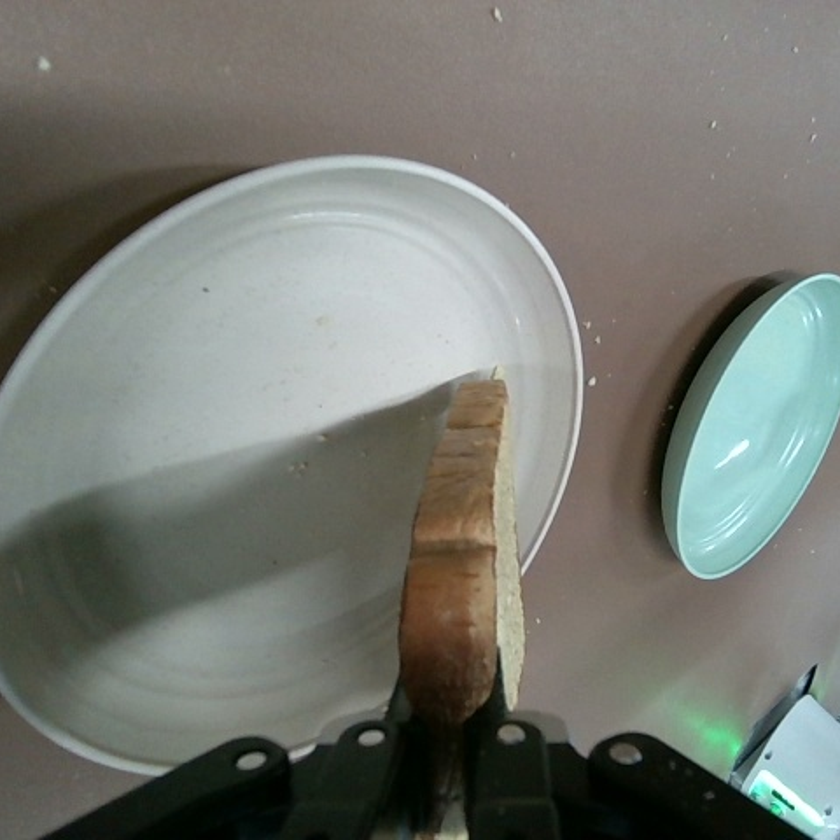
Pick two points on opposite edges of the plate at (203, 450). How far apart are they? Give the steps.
Physical span ≈ 18.9 cm
Edges: (9, 700), (518, 220)
Apparent span = √((518 - 9)² + (700 - 220)²) = 700 px
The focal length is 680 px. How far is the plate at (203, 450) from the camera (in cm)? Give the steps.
Depth = focal length · physical span / apparent span = 680 · 18.9 / 700 = 18.4 cm
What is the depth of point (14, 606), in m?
0.163
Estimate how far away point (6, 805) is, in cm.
19.9
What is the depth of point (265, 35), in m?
0.169
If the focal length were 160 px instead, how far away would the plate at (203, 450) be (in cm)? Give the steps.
Depth = focal length · physical span / apparent span = 160 · 18.9 / 700 = 4.3 cm
